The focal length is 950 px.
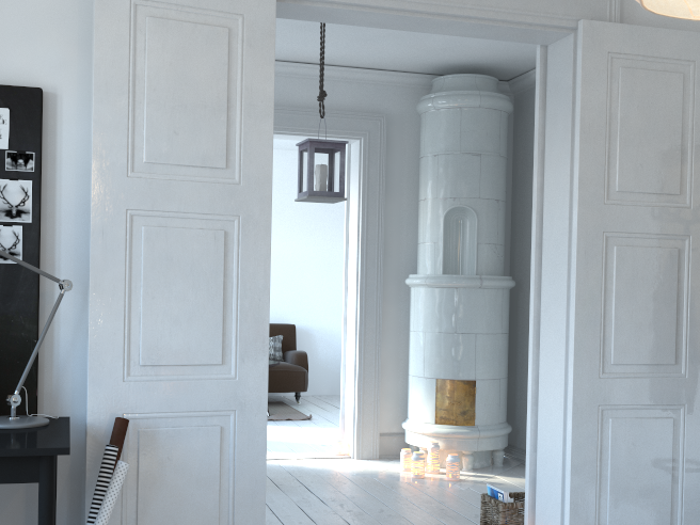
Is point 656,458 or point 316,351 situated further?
point 316,351

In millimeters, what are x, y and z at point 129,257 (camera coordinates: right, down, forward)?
(-774, -16, 3313)

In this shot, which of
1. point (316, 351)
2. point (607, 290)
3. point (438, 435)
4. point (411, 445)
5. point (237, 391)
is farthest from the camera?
point (316, 351)

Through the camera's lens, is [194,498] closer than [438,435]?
Yes

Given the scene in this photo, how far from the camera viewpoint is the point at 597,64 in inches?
155

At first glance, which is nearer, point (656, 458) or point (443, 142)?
point (656, 458)

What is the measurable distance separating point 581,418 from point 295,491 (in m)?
2.31

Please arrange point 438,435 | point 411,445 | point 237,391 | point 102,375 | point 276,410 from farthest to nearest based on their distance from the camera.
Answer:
point 276,410 → point 411,445 → point 438,435 → point 237,391 → point 102,375

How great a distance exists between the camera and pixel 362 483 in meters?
5.93

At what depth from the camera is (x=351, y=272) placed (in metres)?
6.99

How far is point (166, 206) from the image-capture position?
337 cm

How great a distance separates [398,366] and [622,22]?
3.48m

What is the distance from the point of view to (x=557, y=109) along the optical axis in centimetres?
411

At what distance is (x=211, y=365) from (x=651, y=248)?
1903 millimetres

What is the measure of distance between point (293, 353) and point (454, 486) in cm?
435

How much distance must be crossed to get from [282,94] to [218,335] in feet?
11.9

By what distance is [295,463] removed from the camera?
6.57 m

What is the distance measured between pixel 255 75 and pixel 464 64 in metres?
3.42

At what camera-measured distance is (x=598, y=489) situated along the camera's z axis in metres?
3.90

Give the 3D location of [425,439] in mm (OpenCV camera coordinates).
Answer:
(520, 1222, 6503)

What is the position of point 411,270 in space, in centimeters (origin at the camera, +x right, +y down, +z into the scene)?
(45, 6, 701)

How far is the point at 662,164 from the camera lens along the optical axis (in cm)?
401

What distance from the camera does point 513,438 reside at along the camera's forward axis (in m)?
7.06
